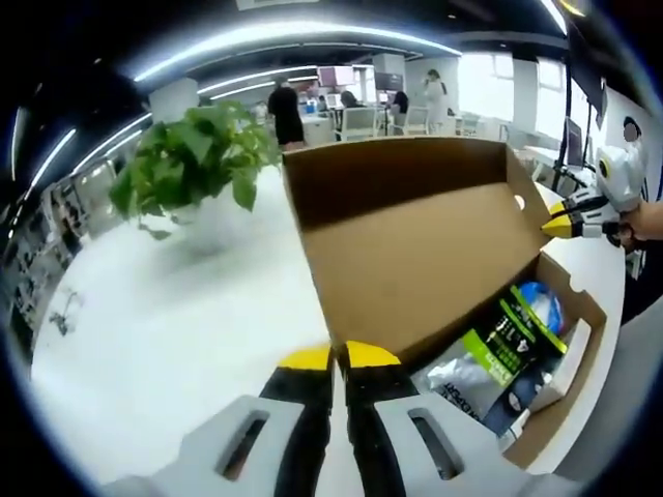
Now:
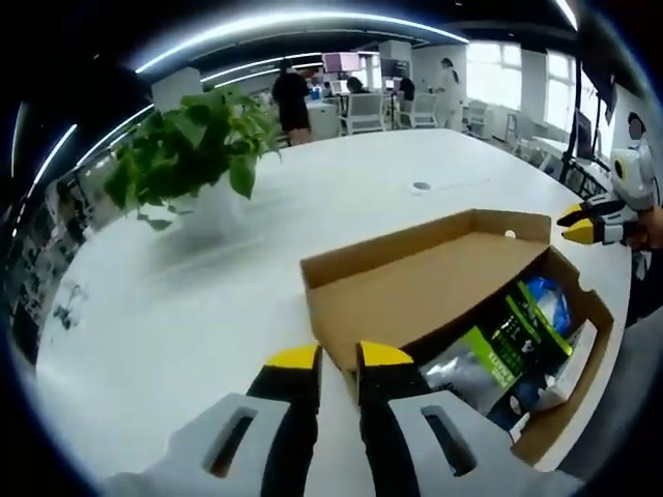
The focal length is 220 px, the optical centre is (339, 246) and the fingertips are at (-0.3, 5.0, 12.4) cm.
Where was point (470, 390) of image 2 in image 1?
[470, 389]
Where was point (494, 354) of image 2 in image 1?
[491, 354]
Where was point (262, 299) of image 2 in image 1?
[264, 309]
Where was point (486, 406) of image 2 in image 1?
[487, 404]
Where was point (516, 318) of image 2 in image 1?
[510, 320]
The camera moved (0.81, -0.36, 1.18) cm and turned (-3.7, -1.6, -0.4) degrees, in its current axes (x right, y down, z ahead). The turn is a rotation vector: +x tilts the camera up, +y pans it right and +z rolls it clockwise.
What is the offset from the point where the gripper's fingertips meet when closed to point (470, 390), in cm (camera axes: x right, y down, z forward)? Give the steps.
Match in image 1: (470, 389)
Lens distortion: significant, but it mostly cancels in the depth
With the camera's turn undone = (470, 389) rotated by (3.7, 1.6, 0.4) degrees = (472, 373)
Disparity in y = 373 - 390 = -17 px
Pixels from centre = 373 - 246 = 127 px
Depth = (focal length * move down - pixels from centre * move ahead) / disparity = (220 * (-0.36) - 127 * 1.18) / (-17) = (-79.2 - 149.86) / (-17) = -229.06 / (-17) = 13.5 cm
Right of the camera: about 11.5 cm
Down from the camera: about 12.6 cm
Offset = (right, down, depth) - fingertips = (11.5, 12.6, 13.5) - (-0.3, 5.0, 12.4) = (11.8, 7.6, 1.1) cm
Between the fingers? no
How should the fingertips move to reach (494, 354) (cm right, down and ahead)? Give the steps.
Match in image 1: (491, 354)
Lens distortion: significant, but it mostly cancels in the depth
With the camera's turn undone = (491, 354) rotated by (3.7, 1.6, 0.4) degrees = (495, 340)
Disparity in y = 340 - 354 = -14 px
Pixels from centre = 340 - 246 = 94 px
Depth = (focal length * move down - pixels from centre * move ahead) / disparity = (220 * (-0.36) - 94 * 1.18) / (-14) = (-79.2 - 110.92) / (-14) = -190.12 / (-14) = 13.6 cm
Right of the camera: about 13.3 cm
Down from the camera: about 9.3 cm
Offset = (right, down, depth) - fingertips = (13.3, 9.3, 13.6) - (-0.3, 5.0, 12.4) = (13.6, 4.3, 1.2) cm
Between the fingers? no
